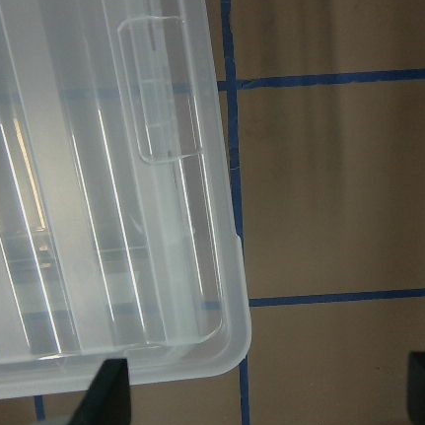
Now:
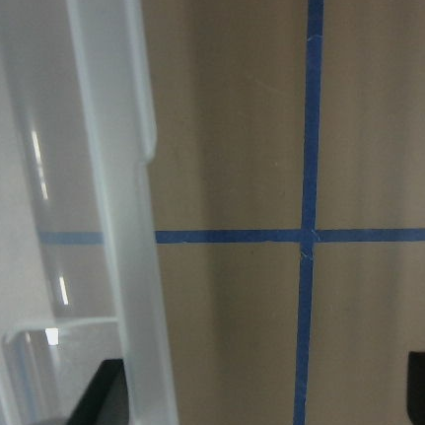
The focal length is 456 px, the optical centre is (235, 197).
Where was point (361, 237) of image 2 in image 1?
out of view
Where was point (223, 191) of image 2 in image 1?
[410, 38]
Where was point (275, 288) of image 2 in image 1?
out of view
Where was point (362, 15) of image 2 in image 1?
out of view
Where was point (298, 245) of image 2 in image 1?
out of view
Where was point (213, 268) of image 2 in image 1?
[399, 101]
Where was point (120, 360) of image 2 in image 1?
on the gripper
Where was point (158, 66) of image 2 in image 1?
out of view
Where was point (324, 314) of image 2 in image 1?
out of view
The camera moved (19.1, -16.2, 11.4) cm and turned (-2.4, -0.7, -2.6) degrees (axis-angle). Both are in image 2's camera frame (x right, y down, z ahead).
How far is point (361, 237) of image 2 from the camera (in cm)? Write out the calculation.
Match in image 1: out of view, so can't triangulate
Estimated depth ~ 33.2 cm
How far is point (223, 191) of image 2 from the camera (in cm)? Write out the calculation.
Match in image 1: (410, 38)
Lens distortion: small
Corrected for the turn = (410, 38) rotated by (2.4, 0.7, 2.6) degrees = (427, 24)
Shift in x = 427 - 223 = 204 px
Pixels from centre = 427 - 235 = 192 px
Depth = (focal length * move right - pixels from centre * move ahead) / shift = (456 * 19.1 - 192 * 11.4) / 204 = (8709.6 - 2188.8) / 204 = 6520.8 / 204 = 32.0 cm
